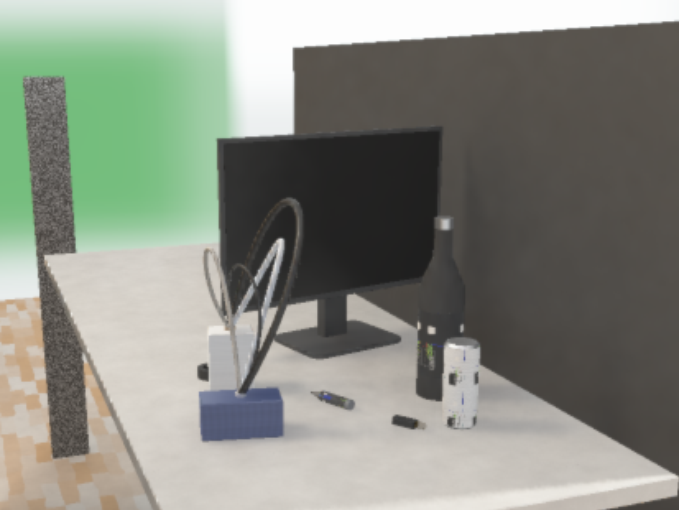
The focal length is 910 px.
1. Roughly how far is the monitor at pixel (347, 222) from the bottle at pixel (438, 311) in the actual scene?
[A] 0.22 meters [B] 0.39 meters
B
2. For the log: distance between point (222, 380) and the can at pixel (461, 382)?
[A] 0.11 meters [B] 0.41 meters [C] 0.21 meters
B
3. dist point (397, 296) to point (469, 56)?
[A] 0.66 meters [B] 0.40 meters
A
4. What's the camera depth reading for the monitor at pixel (347, 222)?
[A] 5.55 meters [B] 3.17 meters [C] 1.04 meters [D] 1.82 meters
D
